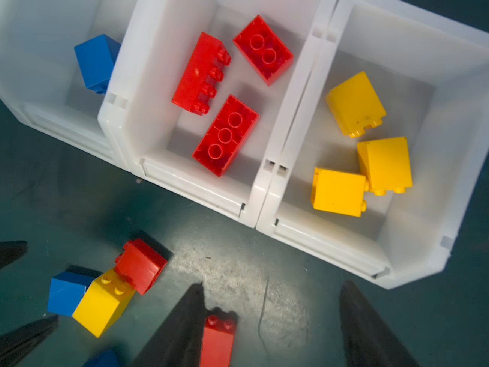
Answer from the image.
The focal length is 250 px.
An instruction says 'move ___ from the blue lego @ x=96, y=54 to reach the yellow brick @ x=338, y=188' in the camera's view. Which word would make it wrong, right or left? Left.
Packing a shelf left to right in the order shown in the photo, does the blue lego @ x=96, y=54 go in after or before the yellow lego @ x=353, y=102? Before.
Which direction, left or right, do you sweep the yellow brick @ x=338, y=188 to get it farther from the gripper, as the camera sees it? Right.
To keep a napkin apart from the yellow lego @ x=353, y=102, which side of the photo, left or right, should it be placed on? Left.
